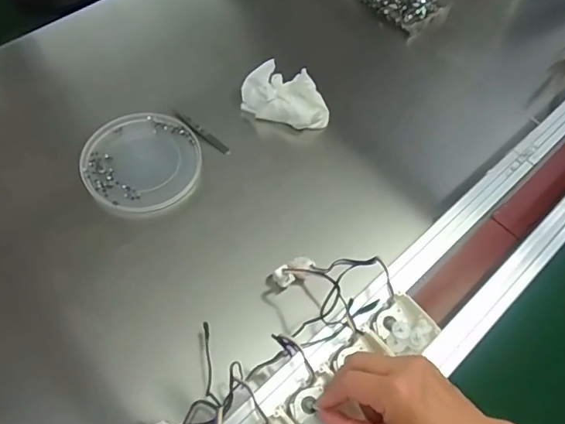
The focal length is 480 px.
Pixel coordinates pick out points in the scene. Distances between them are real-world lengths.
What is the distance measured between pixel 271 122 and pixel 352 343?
41.0cm

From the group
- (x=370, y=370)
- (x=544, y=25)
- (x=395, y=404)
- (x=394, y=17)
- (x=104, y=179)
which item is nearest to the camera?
(x=395, y=404)

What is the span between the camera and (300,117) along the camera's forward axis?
2.302 feet

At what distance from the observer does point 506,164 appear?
21.42 inches

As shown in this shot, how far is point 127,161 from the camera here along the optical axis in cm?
67.1

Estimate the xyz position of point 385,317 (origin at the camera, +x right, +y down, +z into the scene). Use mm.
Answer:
(93, 95, 430)

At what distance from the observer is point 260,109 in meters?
0.725

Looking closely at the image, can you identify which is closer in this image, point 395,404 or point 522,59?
point 395,404

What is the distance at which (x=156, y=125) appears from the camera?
0.709 m

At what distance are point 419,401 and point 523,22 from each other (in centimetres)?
107.8

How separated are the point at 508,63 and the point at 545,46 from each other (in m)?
0.099

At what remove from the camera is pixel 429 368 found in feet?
1.138

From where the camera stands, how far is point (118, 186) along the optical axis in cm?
64.9

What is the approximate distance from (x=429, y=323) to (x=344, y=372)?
11.0cm

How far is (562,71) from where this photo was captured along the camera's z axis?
2.796 feet

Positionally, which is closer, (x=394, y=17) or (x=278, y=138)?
(x=278, y=138)

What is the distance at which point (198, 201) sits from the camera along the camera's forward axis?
26.27 inches

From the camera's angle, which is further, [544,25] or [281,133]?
[544,25]

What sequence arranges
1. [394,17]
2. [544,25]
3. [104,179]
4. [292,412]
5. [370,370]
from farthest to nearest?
[544,25], [394,17], [104,179], [292,412], [370,370]

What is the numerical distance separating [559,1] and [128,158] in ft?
3.154

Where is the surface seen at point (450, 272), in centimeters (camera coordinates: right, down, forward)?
(21.7, 7.9, 62.0)

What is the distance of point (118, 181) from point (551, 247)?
1.753 feet

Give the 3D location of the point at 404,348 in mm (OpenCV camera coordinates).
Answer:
(105, 118, 414)
